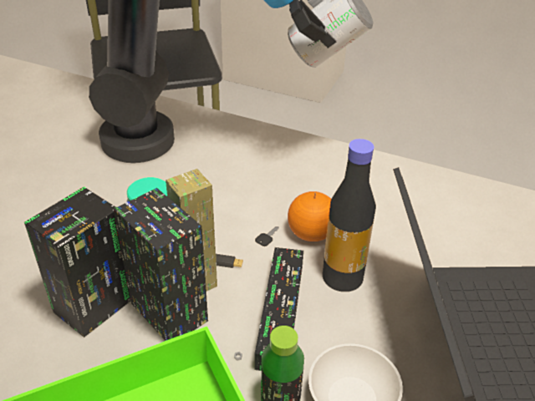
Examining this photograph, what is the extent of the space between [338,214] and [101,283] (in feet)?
1.033

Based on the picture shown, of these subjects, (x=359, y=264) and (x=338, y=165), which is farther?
(x=338, y=165)

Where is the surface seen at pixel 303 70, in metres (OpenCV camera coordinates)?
(0.163, -0.598, 2.821)

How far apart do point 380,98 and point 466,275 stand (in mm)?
2156

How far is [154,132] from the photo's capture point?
1.103 meters

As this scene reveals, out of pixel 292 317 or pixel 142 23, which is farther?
pixel 142 23

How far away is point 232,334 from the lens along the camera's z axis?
80.8cm

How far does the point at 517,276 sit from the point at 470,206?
16.9 cm

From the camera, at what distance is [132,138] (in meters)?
1.084

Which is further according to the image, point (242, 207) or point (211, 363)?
point (242, 207)

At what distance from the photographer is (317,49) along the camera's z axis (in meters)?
0.906

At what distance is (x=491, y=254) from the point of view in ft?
3.054

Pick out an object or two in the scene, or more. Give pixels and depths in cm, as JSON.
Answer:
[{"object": "key", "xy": [266, 237], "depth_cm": 94.6}, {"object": "can", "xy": [339, 22], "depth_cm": 87.8}]

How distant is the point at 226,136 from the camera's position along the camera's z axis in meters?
1.159

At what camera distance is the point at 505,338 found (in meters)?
0.795

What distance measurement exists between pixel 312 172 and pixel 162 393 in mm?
488

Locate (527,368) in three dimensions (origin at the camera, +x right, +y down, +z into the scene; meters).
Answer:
(0.323, 0.208, 0.761)

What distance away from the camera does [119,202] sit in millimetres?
1007
